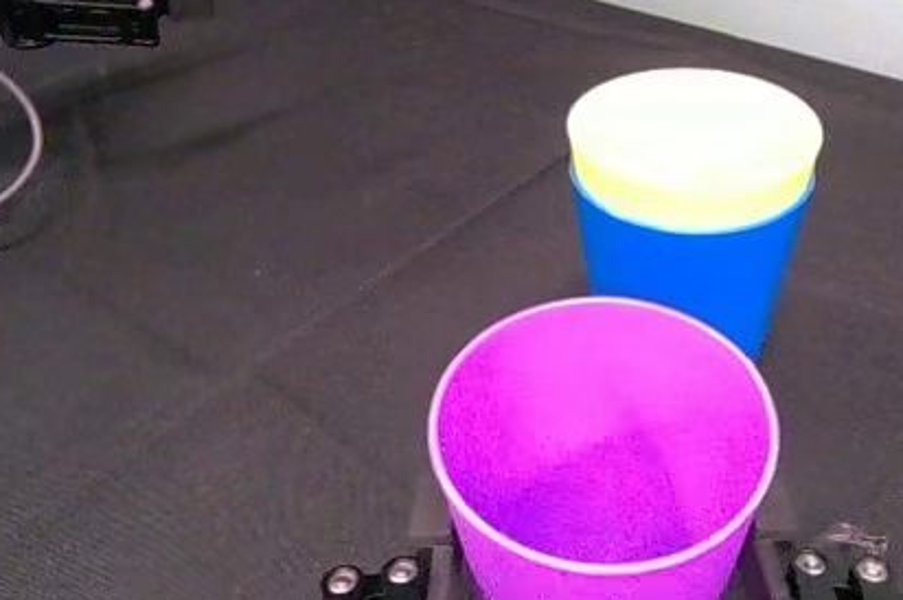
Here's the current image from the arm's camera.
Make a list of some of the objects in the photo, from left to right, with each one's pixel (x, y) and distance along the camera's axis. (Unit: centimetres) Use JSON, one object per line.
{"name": "yellow plastic cup", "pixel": [676, 150], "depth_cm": 20.8}
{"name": "blue plastic cup", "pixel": [733, 281], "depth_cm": 21.0}

